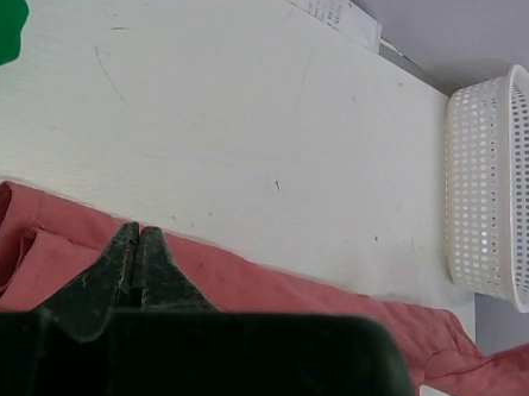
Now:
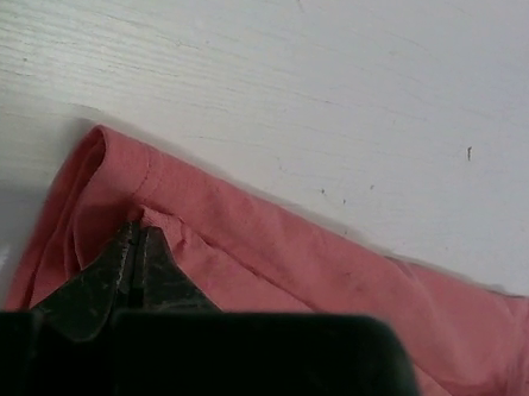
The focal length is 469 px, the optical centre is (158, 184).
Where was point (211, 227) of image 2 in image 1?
[95, 240]
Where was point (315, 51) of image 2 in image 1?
[141, 127]
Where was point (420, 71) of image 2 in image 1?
[219, 134]
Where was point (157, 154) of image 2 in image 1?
[50, 194]
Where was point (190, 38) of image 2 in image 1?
[59, 125]
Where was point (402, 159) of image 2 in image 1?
[227, 192]
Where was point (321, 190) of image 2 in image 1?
[172, 217]
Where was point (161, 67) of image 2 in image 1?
[43, 143]
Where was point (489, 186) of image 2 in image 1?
[303, 208]
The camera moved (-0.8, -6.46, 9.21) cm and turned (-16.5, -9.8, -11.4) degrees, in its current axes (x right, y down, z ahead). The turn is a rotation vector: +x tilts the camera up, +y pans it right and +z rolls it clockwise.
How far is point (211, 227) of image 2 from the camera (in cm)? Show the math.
Match in image 1: (95, 240)
Lens distortion: small
Without the rotation = (95, 240) rotated by (16.5, 9.8, 11.4) degrees = (179, 99)
Parallax in y = 99 - 227 = -128 px
Pixels from centre = 99 - 184 = -85 px
Depth = (focal length * move down - pixels from centre * move ahead) / parallax = (469 * (-6.46) - (-85) * 9.21) / (-128) = (-3029.74 - (-782.85)) / (-128) = -2246.89 / (-128) = 17.6 cm
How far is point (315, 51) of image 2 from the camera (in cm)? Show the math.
Match in image 1: (141, 127)
Lens distortion: small
Without the rotation = (141, 127) rotated by (16.5, 9.8, 11.4) degrees = (251, -14)
Parallax in y = -14 - 51 = -65 px
Pixels from centre = -14 - 184 = -198 px
Depth = (focal length * move down - pixels from centre * move ahead) / parallax = (469 * (-6.46) - (-198) * 9.21) / (-65) = (-3029.74 - (-1823.58)) / (-65) = -1206.16 / (-65) = 18.6 cm
